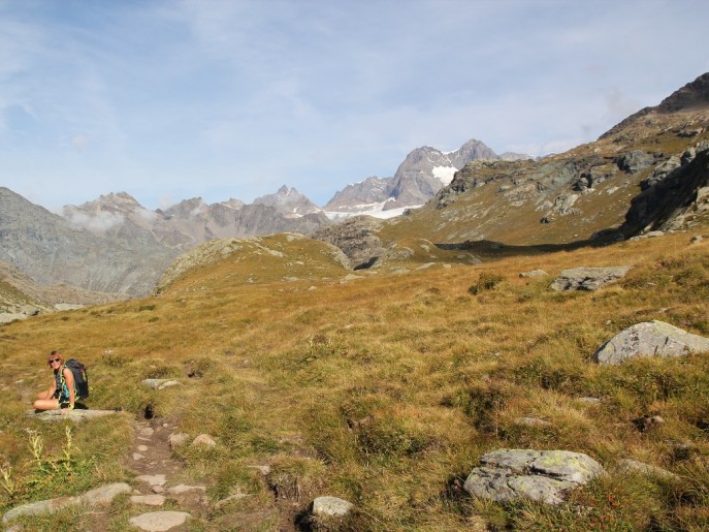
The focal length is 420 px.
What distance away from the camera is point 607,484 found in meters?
6.18

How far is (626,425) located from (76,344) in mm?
37120

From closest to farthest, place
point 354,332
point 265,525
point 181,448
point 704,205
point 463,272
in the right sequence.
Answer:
point 265,525
point 181,448
point 354,332
point 463,272
point 704,205

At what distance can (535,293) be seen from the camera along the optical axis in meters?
22.4

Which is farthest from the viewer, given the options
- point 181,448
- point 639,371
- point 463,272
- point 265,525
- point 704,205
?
point 704,205

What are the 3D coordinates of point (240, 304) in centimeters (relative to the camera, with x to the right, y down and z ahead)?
(-1181, 401, 4438)

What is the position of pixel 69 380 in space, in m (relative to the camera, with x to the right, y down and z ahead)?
(-10.62, 4.29, 16.04)

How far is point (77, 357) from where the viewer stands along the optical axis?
28.8 metres

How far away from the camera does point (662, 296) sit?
16.8 meters

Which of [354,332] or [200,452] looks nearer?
[200,452]

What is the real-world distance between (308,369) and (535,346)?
8.72 metres

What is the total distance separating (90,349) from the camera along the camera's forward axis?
30.9 metres

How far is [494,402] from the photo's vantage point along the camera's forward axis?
10.2m

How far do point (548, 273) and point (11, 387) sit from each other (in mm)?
31910

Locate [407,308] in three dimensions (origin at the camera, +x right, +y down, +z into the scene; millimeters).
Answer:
(3087, 2487, 24620)

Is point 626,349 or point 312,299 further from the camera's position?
point 312,299

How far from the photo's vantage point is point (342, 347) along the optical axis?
18.8 m

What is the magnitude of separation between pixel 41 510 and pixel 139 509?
1.81m

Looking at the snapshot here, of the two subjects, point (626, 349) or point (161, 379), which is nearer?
point (626, 349)

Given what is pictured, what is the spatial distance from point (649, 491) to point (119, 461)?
39.2 feet

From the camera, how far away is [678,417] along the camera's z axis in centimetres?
812

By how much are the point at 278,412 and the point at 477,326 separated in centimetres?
914

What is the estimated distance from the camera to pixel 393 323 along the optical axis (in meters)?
21.9
